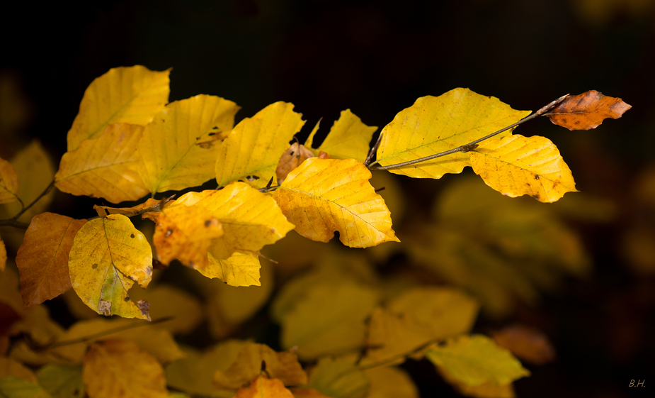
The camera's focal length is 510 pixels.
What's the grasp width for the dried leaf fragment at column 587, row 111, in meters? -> About 0.015 m.
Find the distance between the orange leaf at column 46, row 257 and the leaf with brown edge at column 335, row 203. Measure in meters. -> About 0.127 m.
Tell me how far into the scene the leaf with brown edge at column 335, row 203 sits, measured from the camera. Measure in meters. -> About 0.211 m.
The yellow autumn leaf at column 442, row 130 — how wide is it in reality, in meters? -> About 0.035 m.
